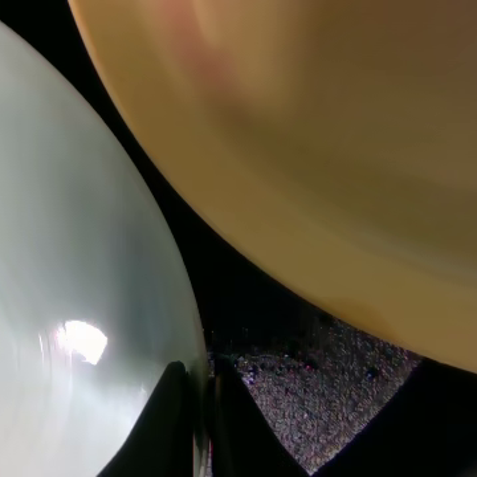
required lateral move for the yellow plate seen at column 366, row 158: right
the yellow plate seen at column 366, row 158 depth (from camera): 9 cm
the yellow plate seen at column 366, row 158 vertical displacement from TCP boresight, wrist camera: up: 5 cm
